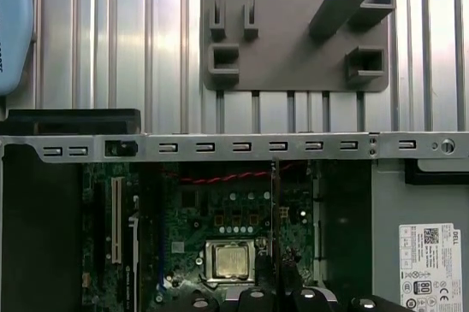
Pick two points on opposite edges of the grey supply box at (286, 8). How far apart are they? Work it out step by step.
Real size ≈ 20.1 cm
Edges: (202, 8), (393, 8)
Apparent size = 393 - 202 = 191 px
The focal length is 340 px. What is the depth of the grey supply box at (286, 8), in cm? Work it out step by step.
Distance from the camera = focal length * real size / apparent size = 340 * 20.1 / 191 = 35.8 cm
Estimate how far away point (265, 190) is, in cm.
35.9
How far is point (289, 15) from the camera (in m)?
0.375
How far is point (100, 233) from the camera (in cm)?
34.6
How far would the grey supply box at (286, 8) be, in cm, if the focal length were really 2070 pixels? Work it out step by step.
Distance from the camera = focal length * real size / apparent size = 2070 * 20.1 / 191 = 217.8 cm
